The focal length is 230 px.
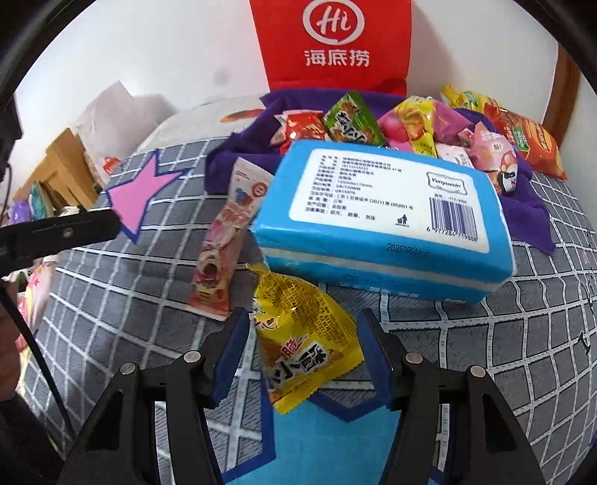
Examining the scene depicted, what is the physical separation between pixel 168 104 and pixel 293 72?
1.197 ft

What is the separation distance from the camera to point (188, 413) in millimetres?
47

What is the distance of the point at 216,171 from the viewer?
0.21 metres

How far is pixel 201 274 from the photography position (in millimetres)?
151

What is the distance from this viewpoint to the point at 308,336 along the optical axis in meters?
0.11

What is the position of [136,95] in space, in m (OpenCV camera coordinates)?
(-0.438, -0.416, 0.371)

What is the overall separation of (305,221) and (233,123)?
0.31m

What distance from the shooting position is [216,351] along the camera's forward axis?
7.8 centimetres

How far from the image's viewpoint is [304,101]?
0.29m

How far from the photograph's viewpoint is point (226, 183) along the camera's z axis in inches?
8.32

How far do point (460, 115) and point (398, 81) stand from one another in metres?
0.15

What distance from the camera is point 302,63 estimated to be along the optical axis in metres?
0.26

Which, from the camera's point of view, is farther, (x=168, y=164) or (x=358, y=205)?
(x=168, y=164)

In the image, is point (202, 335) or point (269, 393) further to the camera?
point (202, 335)

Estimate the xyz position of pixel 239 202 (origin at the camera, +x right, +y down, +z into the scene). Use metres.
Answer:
(-0.048, -0.039, 0.164)

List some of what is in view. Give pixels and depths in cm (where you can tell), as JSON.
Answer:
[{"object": "yellow snack packet", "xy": [299, 336], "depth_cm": 10.4}, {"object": "purple towel", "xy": [530, 209]}, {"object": "long pink packet", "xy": [224, 254], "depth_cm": 15.0}, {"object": "blue tissue pack", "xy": [381, 220], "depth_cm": 11.1}, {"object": "grey checked cloth", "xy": [131, 317], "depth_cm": 15.3}]

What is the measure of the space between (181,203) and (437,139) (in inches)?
11.30
